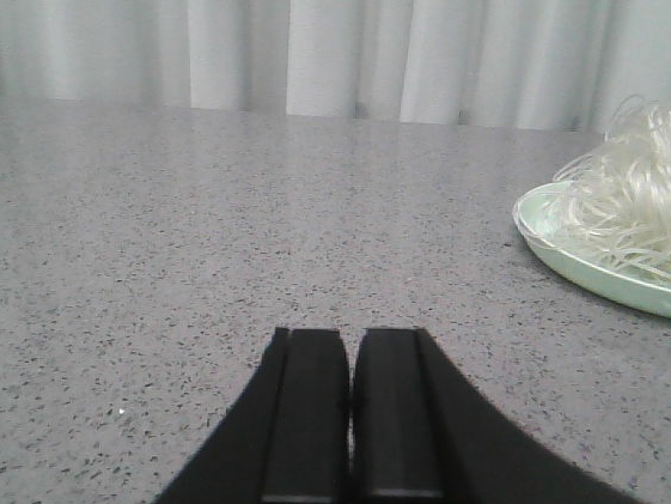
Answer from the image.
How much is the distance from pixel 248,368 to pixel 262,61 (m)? My estimate is 0.525 meters.
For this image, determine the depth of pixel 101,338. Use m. Roughly 0.268 meters from the viewpoint.
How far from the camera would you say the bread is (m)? I can't find the bread in this picture.
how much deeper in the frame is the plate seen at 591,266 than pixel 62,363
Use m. The plate seen at 591,266 sits 0.061 meters further back.
